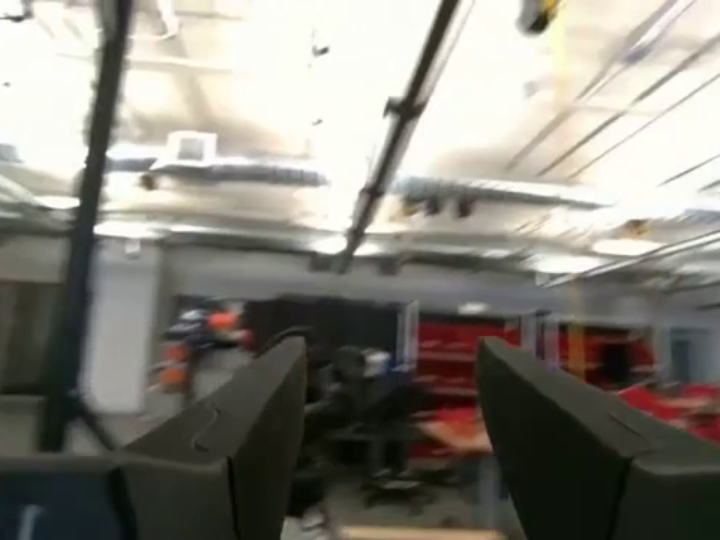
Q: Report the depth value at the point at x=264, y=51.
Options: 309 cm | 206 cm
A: 309 cm
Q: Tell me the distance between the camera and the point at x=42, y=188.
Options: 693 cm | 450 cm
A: 450 cm
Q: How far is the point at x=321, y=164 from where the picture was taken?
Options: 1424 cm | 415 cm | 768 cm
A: 415 cm
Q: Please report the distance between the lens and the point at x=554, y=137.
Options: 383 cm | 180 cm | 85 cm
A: 383 cm
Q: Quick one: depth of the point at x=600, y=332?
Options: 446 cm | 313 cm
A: 446 cm
